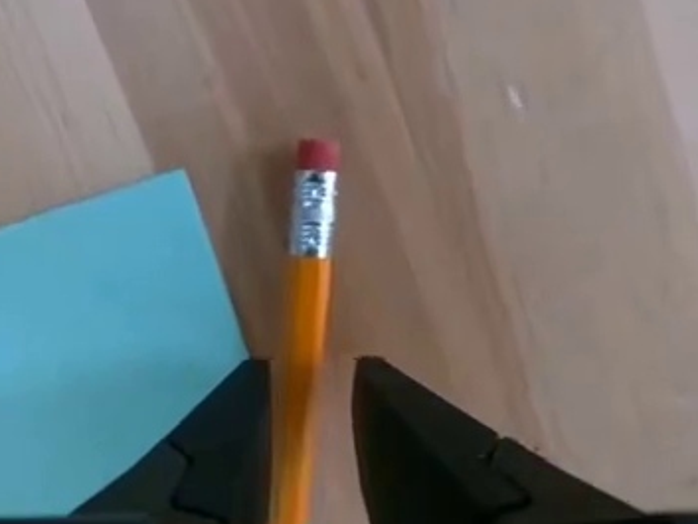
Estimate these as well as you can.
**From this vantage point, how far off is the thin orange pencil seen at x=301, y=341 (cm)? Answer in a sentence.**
From the lens, the thin orange pencil seen at x=301, y=341 is about 11.2 centimetres away.

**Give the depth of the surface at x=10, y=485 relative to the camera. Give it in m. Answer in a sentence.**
The z-distance from the camera to the surface at x=10, y=485 is 0.116 metres.

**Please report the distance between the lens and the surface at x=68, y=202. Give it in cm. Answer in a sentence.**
The z-distance from the camera to the surface at x=68, y=202 is 10.9 centimetres.

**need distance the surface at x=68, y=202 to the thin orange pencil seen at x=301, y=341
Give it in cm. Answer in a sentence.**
Taking depth into account, the surface at x=68, y=202 and the thin orange pencil seen at x=301, y=341 are 4.8 centimetres apart.

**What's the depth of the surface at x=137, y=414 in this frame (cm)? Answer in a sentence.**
The surface at x=137, y=414 is at a depth of 11.7 centimetres.

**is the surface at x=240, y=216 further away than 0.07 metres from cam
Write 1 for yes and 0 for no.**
1

